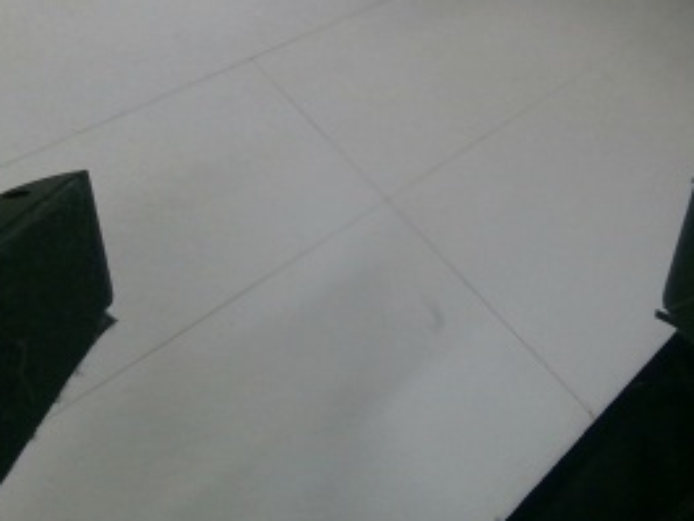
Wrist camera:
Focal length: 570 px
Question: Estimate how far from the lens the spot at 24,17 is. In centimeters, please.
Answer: 24.3 centimeters.

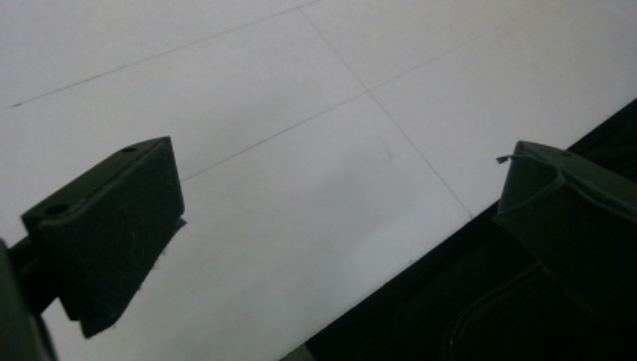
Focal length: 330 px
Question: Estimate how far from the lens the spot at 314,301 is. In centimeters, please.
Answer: 16.5 centimeters.

